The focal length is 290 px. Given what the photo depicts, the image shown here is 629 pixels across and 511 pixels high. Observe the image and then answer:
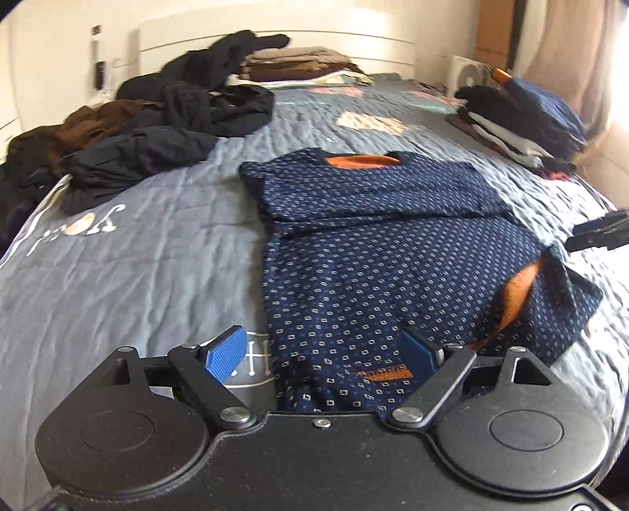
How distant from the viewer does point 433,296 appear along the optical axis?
0.29 metres

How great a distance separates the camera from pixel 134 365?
0.255 ft

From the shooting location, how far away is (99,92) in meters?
1.20

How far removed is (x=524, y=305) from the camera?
0.23 m

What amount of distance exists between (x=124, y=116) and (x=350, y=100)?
2.742ft

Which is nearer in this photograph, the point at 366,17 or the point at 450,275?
the point at 450,275

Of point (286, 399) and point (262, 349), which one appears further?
point (262, 349)

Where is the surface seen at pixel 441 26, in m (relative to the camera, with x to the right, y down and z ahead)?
(0.840, -1.620, 1.436)

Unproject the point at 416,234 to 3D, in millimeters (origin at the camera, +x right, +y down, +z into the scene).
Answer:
(125, -32, 374)

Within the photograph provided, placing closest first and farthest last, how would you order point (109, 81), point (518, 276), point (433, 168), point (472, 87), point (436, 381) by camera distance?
1. point (436, 381)
2. point (518, 276)
3. point (433, 168)
4. point (472, 87)
5. point (109, 81)

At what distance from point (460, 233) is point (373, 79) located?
4.863ft

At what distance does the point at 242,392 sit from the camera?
21.0 centimetres

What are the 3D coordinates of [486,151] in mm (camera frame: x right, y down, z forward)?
(460, -299, 684)

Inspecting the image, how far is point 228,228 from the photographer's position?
0.37 meters

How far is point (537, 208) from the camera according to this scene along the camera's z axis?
1.558 ft

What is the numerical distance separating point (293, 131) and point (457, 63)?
1.48 metres

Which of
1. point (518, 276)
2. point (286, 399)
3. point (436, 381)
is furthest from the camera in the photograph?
point (518, 276)

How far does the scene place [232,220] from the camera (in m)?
0.38

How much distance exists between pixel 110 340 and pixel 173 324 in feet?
0.24

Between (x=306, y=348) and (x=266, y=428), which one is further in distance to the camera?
(x=306, y=348)

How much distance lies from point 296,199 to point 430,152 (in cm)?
41.1

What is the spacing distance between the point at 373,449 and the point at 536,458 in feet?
0.12

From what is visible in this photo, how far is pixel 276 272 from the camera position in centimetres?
30.8
